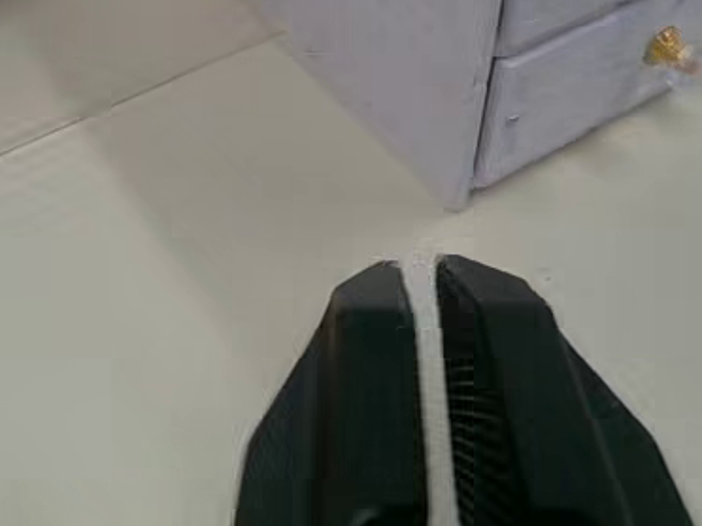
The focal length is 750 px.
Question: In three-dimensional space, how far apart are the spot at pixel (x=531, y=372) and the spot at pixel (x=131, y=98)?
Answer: 24.4 cm.

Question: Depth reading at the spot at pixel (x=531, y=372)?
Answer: 6.9 cm.

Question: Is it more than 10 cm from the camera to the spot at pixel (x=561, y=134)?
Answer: Yes.

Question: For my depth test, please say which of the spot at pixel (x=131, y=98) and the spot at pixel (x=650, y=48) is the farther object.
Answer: The spot at pixel (x=131, y=98).

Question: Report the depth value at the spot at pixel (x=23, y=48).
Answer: 29.6 cm.

